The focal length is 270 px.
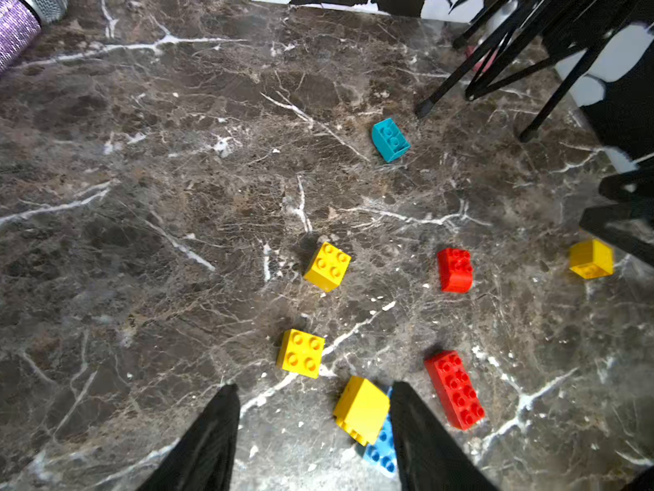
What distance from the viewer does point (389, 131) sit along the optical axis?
0.378 m

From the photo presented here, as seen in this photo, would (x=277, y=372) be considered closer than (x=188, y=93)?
Yes

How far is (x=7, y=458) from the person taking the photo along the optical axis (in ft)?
0.625

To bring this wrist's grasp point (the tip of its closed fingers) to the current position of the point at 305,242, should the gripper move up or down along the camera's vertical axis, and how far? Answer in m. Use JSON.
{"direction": "up", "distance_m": 0.052}

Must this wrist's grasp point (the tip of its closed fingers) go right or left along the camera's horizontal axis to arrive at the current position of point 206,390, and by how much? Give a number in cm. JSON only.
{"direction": "left", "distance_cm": 10.2}

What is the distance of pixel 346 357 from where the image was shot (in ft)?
0.950

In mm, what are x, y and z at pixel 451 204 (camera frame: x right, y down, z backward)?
(174, -56, -401)

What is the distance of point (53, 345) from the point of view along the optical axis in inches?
8.53

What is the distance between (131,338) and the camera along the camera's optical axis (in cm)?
23.5

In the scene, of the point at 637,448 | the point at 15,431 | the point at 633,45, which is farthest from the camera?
the point at 633,45

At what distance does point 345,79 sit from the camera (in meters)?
0.414

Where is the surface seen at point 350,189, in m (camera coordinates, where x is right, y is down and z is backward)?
(0.029, -0.069, -0.355)

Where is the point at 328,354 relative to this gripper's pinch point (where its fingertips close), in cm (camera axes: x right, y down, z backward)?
(0.6, 5.6, -18.8)

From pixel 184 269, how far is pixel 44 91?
0.784 feet

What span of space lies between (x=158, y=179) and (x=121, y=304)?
0.406ft

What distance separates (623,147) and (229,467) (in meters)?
0.859

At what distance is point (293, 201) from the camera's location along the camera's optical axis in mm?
325

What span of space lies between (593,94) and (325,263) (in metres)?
0.754

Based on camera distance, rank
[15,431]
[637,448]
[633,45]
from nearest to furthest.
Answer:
1. [15,431]
2. [637,448]
3. [633,45]

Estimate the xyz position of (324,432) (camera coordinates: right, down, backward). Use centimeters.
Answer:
(-0.3, 16.3, -26.2)

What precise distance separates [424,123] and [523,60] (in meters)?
0.355

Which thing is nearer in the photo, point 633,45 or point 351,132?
point 351,132

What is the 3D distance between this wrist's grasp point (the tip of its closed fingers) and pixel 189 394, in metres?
0.197

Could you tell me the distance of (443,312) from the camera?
1.123 ft

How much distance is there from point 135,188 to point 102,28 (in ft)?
0.699

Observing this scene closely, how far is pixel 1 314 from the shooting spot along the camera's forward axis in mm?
211

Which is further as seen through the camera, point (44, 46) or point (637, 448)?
point (637, 448)
